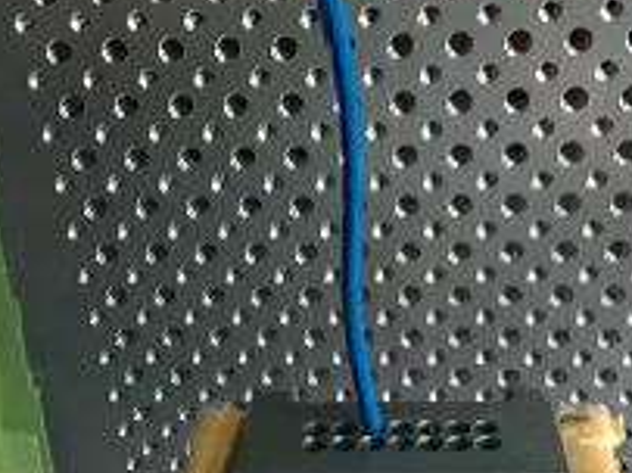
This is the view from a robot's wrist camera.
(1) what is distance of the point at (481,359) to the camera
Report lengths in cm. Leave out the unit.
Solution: 38.4
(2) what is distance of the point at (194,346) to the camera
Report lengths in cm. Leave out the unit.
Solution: 39.5
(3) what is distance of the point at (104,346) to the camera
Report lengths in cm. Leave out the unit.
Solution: 40.1
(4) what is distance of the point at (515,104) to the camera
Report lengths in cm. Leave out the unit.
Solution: 33.4
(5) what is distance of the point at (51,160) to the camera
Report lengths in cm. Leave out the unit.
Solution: 36.2
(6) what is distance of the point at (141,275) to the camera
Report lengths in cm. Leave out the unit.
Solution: 38.5
